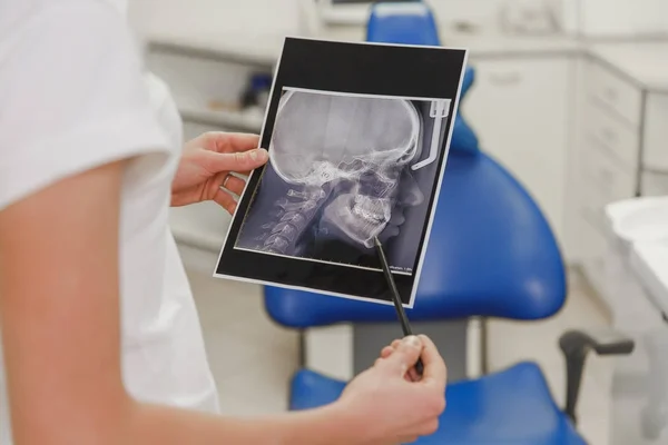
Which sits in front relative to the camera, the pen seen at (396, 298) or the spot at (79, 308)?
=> spot at (79, 308)
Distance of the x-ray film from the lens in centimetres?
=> 125
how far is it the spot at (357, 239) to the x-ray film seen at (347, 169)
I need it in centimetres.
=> 7
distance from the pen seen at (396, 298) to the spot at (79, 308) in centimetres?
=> 38
